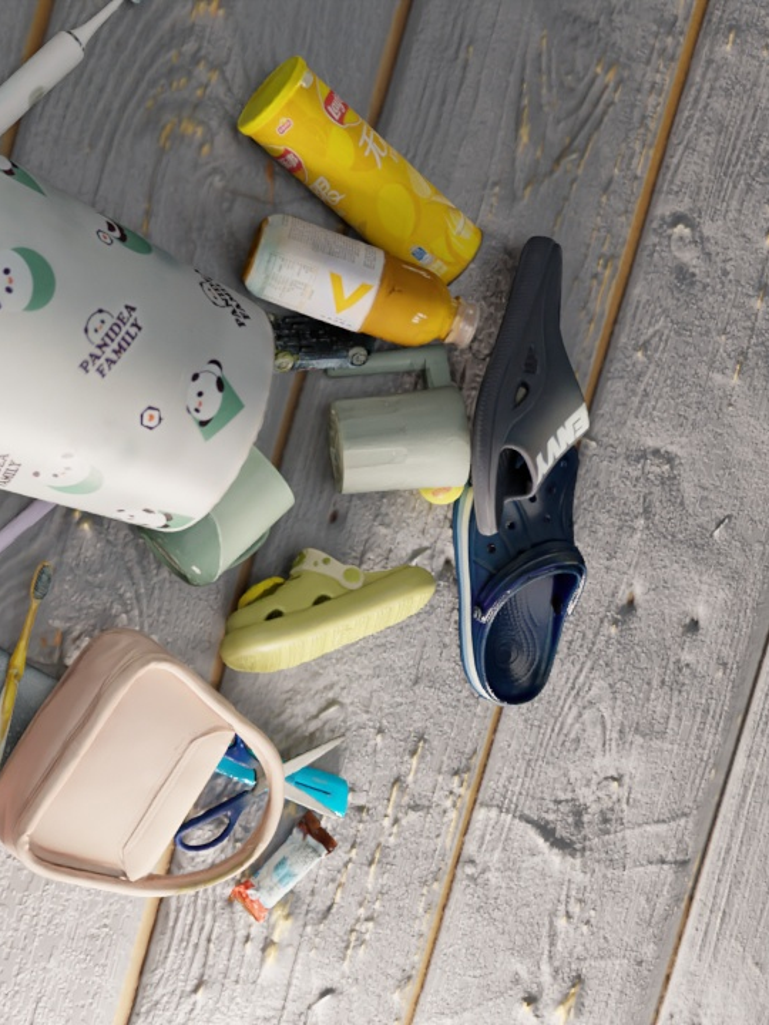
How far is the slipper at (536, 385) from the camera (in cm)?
107.4
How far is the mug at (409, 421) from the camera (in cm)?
107.8
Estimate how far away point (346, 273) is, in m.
1.008
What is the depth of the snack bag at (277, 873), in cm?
113.2
